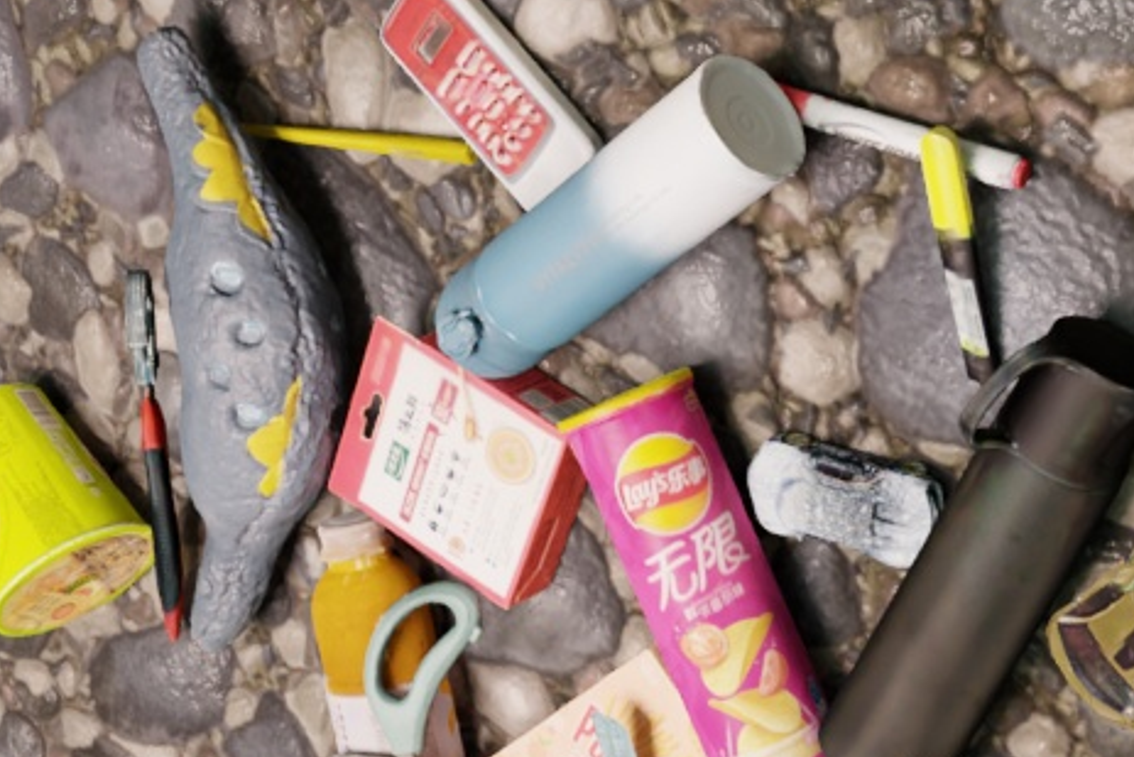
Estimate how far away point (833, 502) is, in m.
1.06
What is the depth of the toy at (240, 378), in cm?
121.7
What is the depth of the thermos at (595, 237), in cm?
107.1
